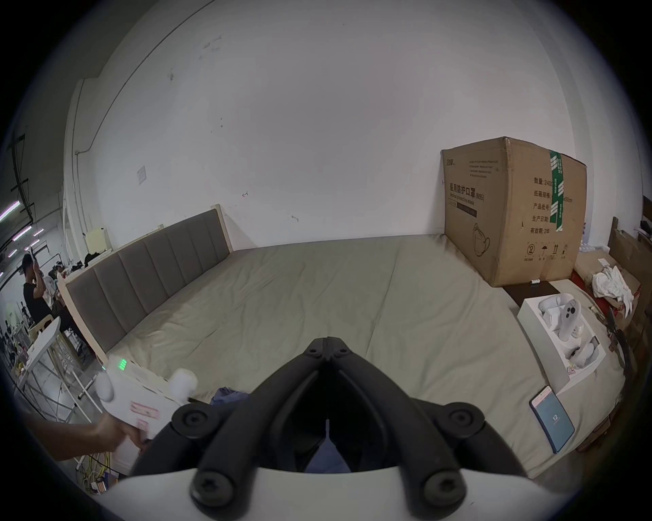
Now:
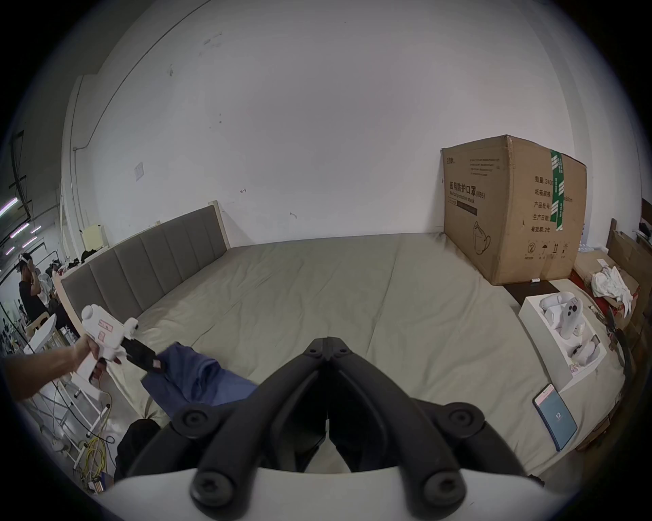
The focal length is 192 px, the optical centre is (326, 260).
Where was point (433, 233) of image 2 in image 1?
[434, 235]
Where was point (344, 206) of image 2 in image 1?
[345, 209]
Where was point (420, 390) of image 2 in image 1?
[417, 392]
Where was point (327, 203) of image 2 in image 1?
[328, 206]
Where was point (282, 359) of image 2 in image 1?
[284, 360]
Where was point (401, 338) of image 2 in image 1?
[400, 340]
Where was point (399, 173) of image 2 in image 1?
[399, 175]
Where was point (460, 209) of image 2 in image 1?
[460, 211]
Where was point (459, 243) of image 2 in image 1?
[460, 245]
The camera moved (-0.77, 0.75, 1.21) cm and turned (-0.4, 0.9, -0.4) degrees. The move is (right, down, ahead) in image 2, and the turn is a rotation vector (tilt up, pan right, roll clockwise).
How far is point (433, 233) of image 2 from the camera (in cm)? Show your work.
In image 1: (434, 235)
Lens distortion: too large to triangulate
Depth ≈ 101.4 cm
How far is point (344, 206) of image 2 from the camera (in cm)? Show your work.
In image 1: (345, 209)
Lens distortion: small
Without the rotation = (345, 209) rotated by (0.4, -0.9, 0.4) degrees = (342, 208)
Parallax in x = 342 - 344 = -2 px, too small to triangulate
Depth ≈ 110.3 cm
